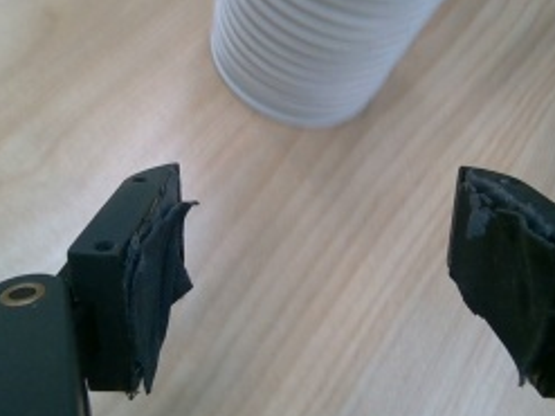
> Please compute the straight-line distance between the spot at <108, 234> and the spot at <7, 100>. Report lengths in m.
approx. 0.116 metres
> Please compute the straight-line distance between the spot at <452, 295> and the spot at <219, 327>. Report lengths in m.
approx. 0.085 metres
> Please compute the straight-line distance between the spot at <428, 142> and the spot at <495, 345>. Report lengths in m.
approx. 0.081 metres
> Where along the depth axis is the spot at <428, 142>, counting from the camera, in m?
approx. 0.200 metres
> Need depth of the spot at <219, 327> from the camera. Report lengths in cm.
approx. 15.2 centimetres
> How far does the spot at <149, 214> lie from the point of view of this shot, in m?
approx. 0.084 metres
